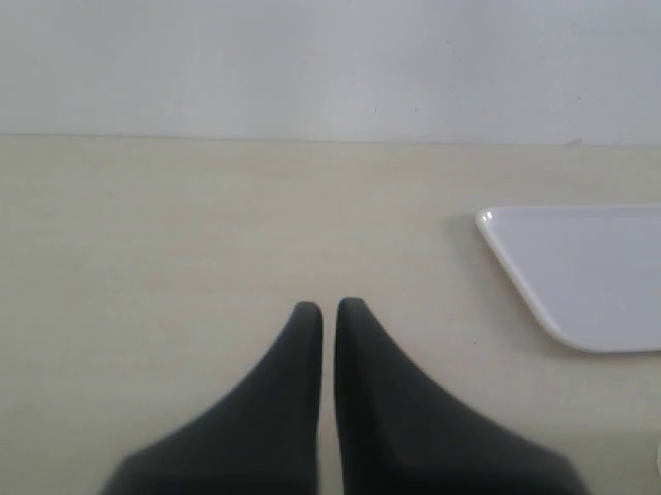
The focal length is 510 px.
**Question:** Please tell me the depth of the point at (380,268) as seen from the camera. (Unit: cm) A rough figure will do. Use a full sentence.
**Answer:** The camera is separated from the point at (380,268) by 44 cm.

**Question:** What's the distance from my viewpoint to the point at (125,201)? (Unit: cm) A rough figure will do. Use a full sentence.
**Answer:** From where the picture was taken, the point at (125,201) is about 52 cm away.

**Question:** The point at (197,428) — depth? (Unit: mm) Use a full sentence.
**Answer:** Measured from the camera, the point at (197,428) is 63 mm away.

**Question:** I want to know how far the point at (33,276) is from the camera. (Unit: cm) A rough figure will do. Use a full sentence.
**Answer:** Measured from the camera, the point at (33,276) is 42 cm away.

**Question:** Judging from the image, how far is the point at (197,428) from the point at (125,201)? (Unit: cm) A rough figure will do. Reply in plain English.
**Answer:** Straight-line distance, the point at (197,428) to the point at (125,201): 50 cm.

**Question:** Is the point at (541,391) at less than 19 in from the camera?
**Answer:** yep

